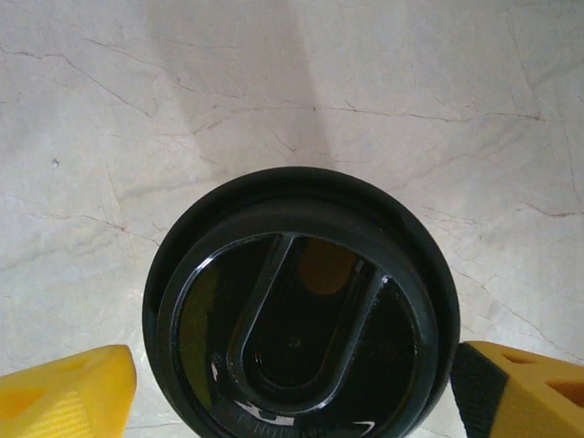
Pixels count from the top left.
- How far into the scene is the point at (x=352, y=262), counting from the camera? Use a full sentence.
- The point at (x=352, y=262) appears at a camera distance of 9.1 cm.
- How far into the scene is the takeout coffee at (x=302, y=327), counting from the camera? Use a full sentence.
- The takeout coffee at (x=302, y=327) appears at a camera distance of 9.6 cm.
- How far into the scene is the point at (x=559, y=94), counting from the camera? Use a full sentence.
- The point at (x=559, y=94) appears at a camera distance of 19.7 cm.
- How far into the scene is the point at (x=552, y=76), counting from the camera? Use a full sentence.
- The point at (x=552, y=76) appears at a camera distance of 19.6 cm.
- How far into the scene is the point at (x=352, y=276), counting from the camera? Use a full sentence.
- The point at (x=352, y=276) appears at a camera distance of 9.1 cm.
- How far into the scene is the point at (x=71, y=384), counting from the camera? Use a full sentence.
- The point at (x=71, y=384) appears at a camera distance of 6.9 cm.
